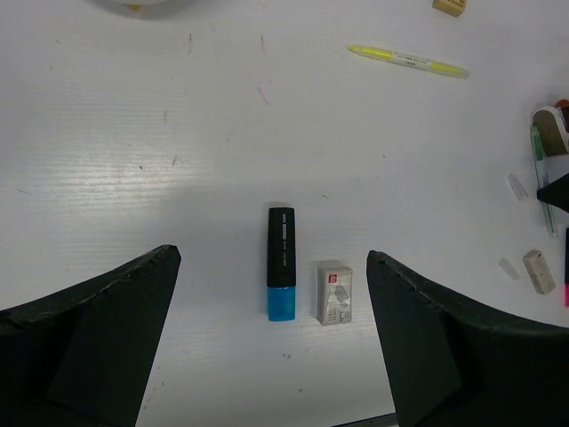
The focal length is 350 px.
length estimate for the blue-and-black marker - 10 centimeters.
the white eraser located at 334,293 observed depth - 33 centimeters.
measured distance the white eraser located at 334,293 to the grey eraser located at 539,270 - 27 centimeters.
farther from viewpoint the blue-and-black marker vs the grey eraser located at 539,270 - The grey eraser.
